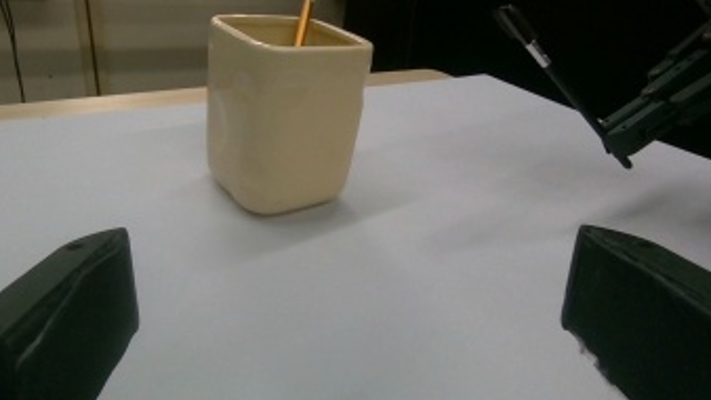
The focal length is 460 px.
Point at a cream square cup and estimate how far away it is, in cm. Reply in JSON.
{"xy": [285, 89], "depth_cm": 24.6}
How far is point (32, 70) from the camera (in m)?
1.280
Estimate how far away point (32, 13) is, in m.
1.212
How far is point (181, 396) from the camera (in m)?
0.183
